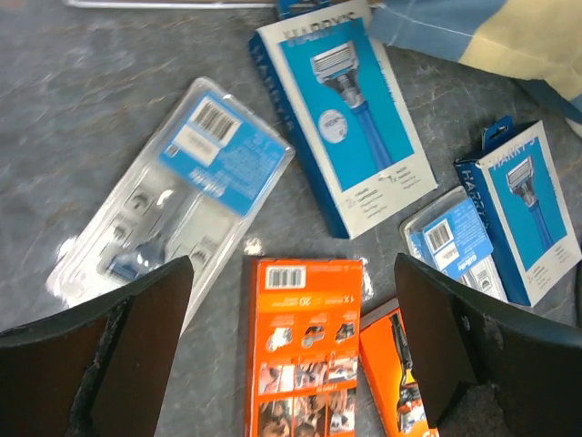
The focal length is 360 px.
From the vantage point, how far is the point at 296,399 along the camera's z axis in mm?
299

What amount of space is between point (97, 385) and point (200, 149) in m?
0.215

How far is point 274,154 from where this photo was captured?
0.296 metres

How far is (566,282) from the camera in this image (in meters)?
0.491

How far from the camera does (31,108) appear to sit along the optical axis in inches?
9.67

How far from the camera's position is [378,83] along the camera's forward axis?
325 mm

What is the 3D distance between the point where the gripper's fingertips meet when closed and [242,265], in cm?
16.5

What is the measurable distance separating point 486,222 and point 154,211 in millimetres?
350

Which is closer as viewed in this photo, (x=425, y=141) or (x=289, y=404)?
(x=289, y=404)

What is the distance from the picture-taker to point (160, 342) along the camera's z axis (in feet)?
0.381

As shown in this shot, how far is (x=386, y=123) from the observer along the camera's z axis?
1.076ft

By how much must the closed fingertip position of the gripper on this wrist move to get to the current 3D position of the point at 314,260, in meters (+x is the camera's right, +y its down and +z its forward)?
(0.017, 0.017, 0.158)

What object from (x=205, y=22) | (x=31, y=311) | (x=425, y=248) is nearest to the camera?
(x=31, y=311)

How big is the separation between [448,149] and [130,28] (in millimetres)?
335

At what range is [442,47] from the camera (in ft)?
0.857

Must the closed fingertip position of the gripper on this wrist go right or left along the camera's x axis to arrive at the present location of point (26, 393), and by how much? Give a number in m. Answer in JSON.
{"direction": "left", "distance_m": 0.044}

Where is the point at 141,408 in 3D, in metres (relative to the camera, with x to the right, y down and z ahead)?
(-0.045, 0.054, 0.102)

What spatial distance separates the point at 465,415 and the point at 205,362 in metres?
0.247

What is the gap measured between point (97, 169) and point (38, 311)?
108mm

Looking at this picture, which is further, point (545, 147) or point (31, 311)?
point (545, 147)

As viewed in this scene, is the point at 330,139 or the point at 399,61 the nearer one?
the point at 330,139

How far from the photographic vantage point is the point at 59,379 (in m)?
0.067

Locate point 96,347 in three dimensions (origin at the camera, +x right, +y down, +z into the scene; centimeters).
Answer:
(-4.5, 2.9, 8.0)

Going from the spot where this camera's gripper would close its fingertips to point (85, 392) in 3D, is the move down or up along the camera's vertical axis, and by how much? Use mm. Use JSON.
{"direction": "down", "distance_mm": 18}

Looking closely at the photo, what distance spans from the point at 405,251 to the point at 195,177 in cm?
22.9

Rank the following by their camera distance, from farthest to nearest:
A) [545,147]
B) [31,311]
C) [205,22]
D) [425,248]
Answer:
[545,147], [425,248], [205,22], [31,311]

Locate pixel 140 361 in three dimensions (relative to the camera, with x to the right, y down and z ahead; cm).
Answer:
(-4.5, 4.1, 10.2)
